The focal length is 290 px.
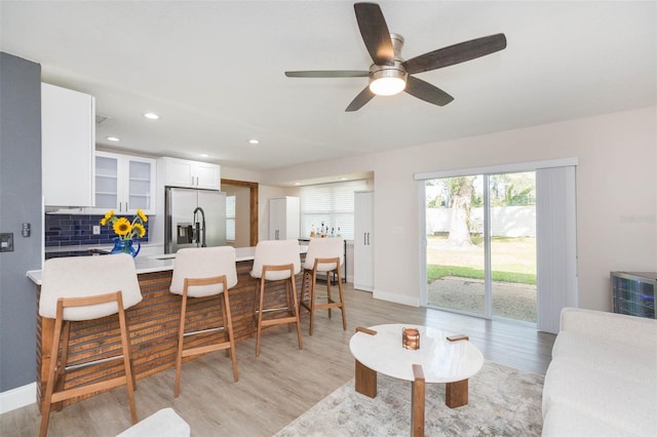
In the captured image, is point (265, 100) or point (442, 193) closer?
point (265, 100)

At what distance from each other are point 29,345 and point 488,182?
196 inches

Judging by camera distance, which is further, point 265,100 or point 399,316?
point 399,316

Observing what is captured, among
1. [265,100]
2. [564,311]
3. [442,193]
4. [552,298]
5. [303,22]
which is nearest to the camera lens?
[303,22]

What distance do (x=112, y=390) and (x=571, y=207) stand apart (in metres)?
4.85

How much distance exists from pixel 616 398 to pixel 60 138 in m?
3.92

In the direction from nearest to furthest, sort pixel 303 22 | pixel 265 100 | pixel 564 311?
pixel 303 22 < pixel 564 311 < pixel 265 100

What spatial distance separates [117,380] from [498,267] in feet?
14.0

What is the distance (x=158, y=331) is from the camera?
255 cm

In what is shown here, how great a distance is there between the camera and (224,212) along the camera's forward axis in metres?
5.53

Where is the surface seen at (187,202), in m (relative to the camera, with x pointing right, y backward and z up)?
(-2.40, -5.00, 0.27)

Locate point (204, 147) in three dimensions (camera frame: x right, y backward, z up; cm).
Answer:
(-195, -462, 112)

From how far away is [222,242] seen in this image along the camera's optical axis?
5469 millimetres

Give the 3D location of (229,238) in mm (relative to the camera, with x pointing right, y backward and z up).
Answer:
(-2591, -7684, -524)

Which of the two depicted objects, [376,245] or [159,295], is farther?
[376,245]

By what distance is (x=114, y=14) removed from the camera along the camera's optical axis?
166cm

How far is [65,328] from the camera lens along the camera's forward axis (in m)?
1.96

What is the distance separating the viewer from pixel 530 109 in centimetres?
305

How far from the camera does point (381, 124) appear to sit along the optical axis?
3596 millimetres

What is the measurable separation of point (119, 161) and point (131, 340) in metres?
3.18

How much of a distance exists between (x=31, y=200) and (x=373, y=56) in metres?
2.57

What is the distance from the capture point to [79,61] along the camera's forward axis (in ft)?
7.09

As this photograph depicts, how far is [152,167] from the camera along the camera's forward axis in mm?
4902
